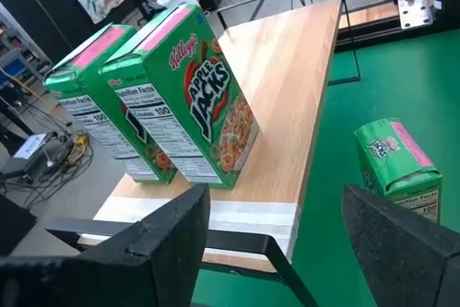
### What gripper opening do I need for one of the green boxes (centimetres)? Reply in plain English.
Best guess: 7.9 centimetres.

